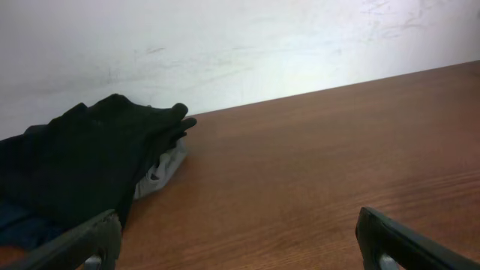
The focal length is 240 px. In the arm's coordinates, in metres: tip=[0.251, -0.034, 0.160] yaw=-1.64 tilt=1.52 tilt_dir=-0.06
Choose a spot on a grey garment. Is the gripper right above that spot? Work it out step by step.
Grey garment: pixel (157, 177)
Spot straight below the gripper: below the picture
Error right in the picture ≈ -0.142 m
Error up in the picture ≈ 0.223 m
Picture right, in the arm's axes = (cos(yaw), sin(yaw)) = (cos(-1.64), sin(-1.64)) = (-0.069, -0.998)
Picture up, in the arm's axes = (-sin(yaw), cos(yaw)) = (0.998, -0.069)
Move = error right × picture right + error up × picture up = -0.142 × (-0.069, -0.998) + 0.223 × (0.998, -0.069) = (0.232, 0.126) m
Goal = tip + move = (0.251, -0.034) + (0.232, 0.126) = (0.483, 0.092) m
Length of the move = √(0.232² + 0.126²) = 0.264 m
Lined up (within 0.02 m)? 0.264 ≥ 0.02, so no
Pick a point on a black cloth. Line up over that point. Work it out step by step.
Black cloth: pixel (76, 163)
Spot straight below the gripper: below the picture
Error right in the picture ≈ -0.240 m
Error up in the picture ≈ 0.205 m
Picture right, in the arm's axes = (cos(yaw), sin(yaw)) = (cos(-1.64), sin(-1.64)) = (-0.069, -0.998)
Picture up, in the arm's axes = (-sin(yaw), cos(yaw)) = (0.998, -0.069)
Move = error right × picture right + error up × picture up = -0.240 × (-0.069, -0.998) + 0.205 × (0.998, -0.069) = (0.221, 0.225) m
Goal = tip + move = (0.251, -0.034) + (0.221, 0.225) = (0.472, 0.191) m
Length of the move = √(0.221² + 0.225²) = 0.315 m
Lined up to begin with (within 0.02 m)? 0.315 ≥ 0.02, so no
